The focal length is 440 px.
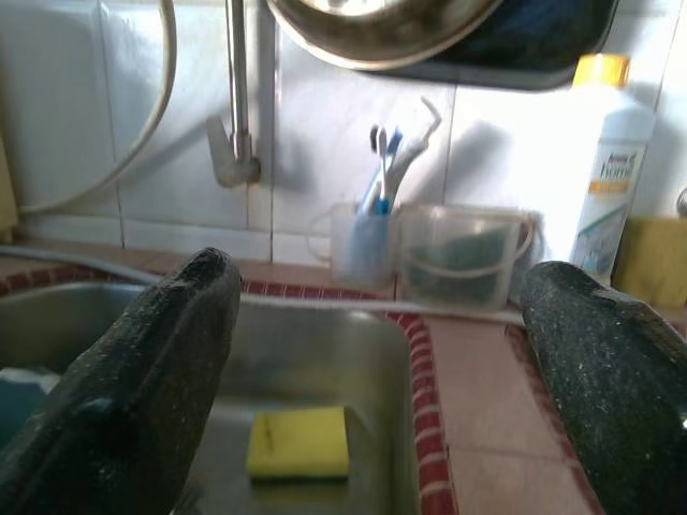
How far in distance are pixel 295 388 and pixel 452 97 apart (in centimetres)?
34.5

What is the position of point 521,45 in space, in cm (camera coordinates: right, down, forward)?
(15.9, -18.3, 38.1)

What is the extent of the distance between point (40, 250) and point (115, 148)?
14.1cm

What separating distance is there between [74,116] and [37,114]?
0.046 meters

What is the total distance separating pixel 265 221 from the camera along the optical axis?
0.505 meters

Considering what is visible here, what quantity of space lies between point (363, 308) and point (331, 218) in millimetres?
102

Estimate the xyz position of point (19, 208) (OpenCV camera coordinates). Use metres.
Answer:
(-0.396, -0.052, 0.528)

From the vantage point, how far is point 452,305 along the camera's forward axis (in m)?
0.383

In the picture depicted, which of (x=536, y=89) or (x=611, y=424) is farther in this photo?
(x=536, y=89)

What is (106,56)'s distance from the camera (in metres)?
0.476

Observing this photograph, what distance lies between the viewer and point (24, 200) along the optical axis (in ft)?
1.740

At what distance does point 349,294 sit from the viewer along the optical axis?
435 millimetres

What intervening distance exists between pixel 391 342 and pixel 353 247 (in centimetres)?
10.1

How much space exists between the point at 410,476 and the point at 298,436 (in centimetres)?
20.0

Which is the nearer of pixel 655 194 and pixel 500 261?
pixel 500 261

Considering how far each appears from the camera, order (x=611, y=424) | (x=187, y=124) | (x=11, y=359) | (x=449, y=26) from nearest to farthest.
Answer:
1. (x=611, y=424)
2. (x=449, y=26)
3. (x=11, y=359)
4. (x=187, y=124)

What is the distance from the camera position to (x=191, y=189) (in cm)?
50.5

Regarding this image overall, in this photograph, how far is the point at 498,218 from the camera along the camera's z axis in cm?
38.2

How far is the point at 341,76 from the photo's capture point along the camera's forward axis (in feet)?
1.476

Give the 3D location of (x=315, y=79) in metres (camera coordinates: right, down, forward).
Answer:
(-0.029, -0.180, 0.454)

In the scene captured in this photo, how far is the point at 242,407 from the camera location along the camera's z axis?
0.465m

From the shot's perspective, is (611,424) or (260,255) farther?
(260,255)

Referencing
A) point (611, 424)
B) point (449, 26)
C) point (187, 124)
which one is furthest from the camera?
point (187, 124)
